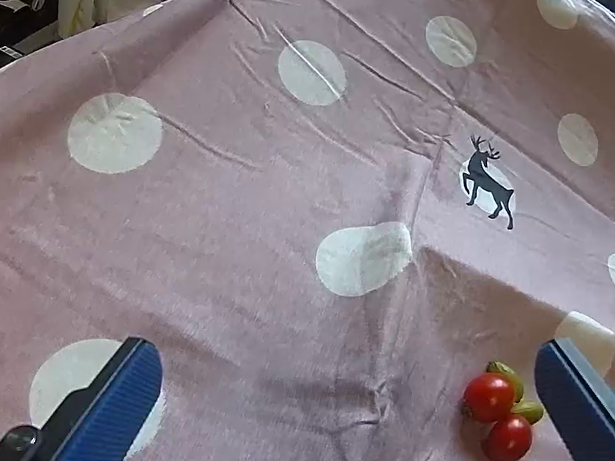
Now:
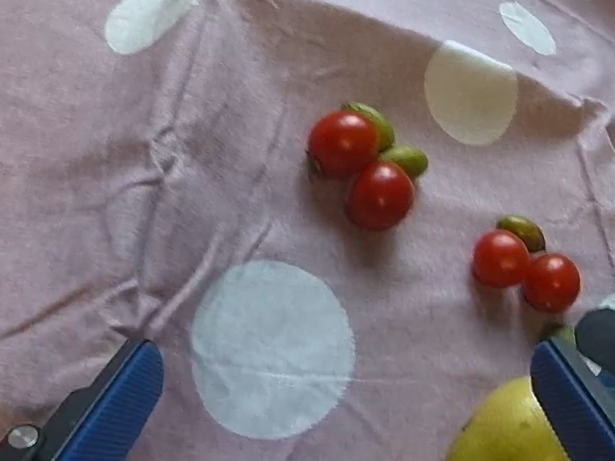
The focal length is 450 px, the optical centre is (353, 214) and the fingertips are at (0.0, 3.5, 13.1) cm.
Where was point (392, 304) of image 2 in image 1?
out of view
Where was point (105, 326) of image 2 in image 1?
out of view
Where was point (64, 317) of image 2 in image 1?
out of view
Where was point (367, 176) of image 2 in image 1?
[504, 425]
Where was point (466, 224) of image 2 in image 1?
[560, 459]
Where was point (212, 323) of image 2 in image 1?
out of view
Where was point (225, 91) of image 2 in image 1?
[417, 350]
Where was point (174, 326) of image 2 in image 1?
out of view
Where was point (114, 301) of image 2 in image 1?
out of view
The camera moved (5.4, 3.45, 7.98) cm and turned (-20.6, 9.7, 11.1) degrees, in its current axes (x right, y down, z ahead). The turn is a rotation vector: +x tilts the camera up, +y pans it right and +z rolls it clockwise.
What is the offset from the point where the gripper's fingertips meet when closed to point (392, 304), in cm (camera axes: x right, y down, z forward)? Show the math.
In image 1: out of view, so can't triangulate
Estimated depth ≈ 19.2 cm
Right of the camera = (x − centre x) × depth ÷ focal length = (392 − 353) × 19.2 ÷ 450 = 1.7 cm
Down from the camera = (y − centre y) × depth ÷ focal length = (304 − 214) × 19.2 ÷ 450 = 3.8 cm
Offset = (right, down, depth) − fingertips = (1.7, 3.8, 19.2) − (0.0, 3.5, 13.1) = (1.7, 0.3, 6.1) cm
Would the fingertips close on that exact spot? no
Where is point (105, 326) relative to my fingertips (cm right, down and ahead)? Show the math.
In image 1: out of view, so can't triangulate
Estimated depth ≈ 11.3 cm
Right of the camera ≈ -7.2 cm
Down from the camera ≈ 3.2 cm
Offset = (right, down, depth) − fingertips = (-7.2, 3.2, 11.3) − (0.0, 3.5, 13.1) = (-7.2, -0.3, -1.8) cm
Would the fingertips close on that exact spot? no
